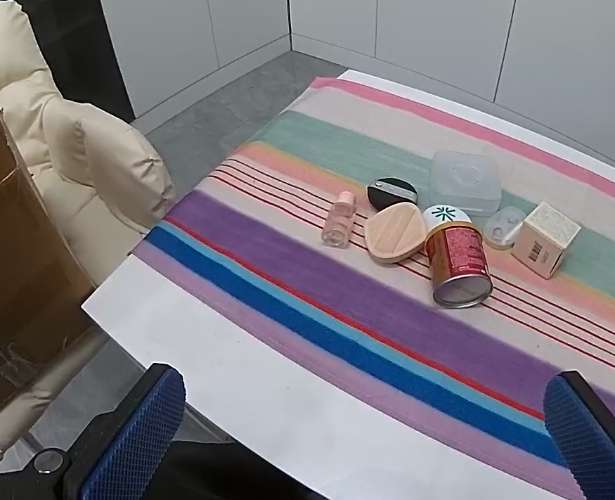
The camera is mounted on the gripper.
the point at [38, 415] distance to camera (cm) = 43.9
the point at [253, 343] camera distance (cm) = 38.4
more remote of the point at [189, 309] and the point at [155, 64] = point at [155, 64]
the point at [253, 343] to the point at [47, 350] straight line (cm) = 25.3
